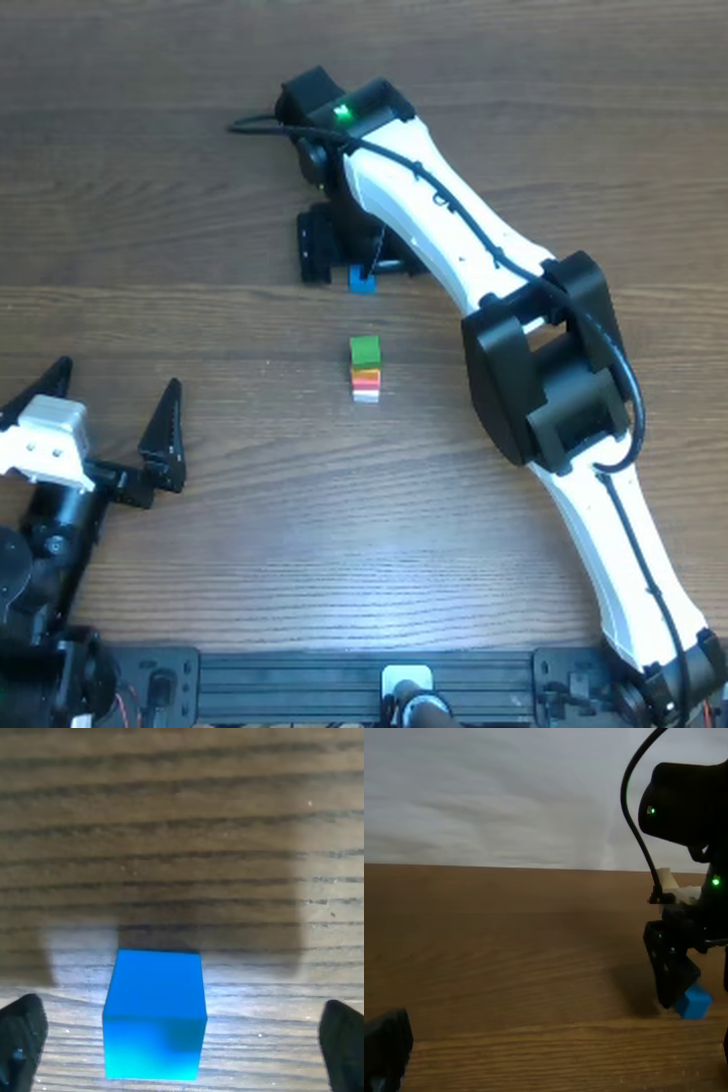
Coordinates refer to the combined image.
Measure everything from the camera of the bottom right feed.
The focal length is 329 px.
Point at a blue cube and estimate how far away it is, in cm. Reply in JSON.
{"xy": [692, 1001], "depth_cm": 34.3}
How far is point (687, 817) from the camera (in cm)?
27.4
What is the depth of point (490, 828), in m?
0.596
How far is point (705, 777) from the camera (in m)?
0.262
